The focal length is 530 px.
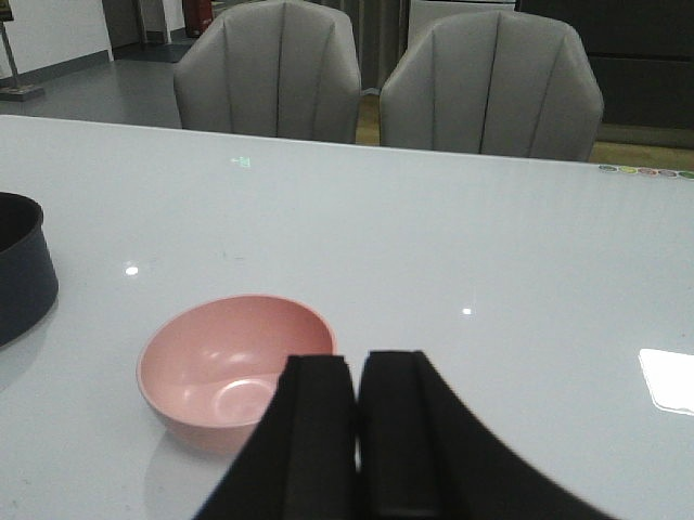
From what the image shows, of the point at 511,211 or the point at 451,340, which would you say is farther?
the point at 511,211

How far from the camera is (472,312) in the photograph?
503 millimetres

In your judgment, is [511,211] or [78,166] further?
[78,166]

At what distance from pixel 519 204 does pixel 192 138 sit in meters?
0.554

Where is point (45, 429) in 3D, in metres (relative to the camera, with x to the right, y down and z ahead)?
(-0.215, 0.131, 0.385)

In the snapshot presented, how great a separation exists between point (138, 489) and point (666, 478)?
0.343m

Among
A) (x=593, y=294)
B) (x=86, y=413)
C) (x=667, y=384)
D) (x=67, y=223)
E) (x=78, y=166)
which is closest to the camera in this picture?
(x=86, y=413)

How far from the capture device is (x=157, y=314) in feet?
1.638

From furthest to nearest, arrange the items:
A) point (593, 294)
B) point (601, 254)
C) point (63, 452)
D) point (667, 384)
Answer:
point (601, 254) > point (593, 294) > point (667, 384) > point (63, 452)

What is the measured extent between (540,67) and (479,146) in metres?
0.209

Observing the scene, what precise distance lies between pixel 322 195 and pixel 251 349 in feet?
1.112

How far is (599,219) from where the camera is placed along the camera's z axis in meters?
0.667

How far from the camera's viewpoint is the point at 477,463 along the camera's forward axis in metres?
0.076

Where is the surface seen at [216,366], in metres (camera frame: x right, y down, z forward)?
(-0.100, 0.093, 0.414)

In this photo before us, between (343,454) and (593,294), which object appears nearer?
(343,454)

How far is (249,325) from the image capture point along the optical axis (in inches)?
16.78

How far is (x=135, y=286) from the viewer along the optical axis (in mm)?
539

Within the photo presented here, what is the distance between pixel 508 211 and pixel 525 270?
0.451ft

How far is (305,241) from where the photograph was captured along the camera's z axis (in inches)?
24.36

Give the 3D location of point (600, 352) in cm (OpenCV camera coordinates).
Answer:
(21.7, 9.0, 45.8)

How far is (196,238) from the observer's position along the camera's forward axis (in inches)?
24.52

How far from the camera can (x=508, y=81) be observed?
3.915ft

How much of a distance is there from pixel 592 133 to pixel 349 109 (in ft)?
1.694
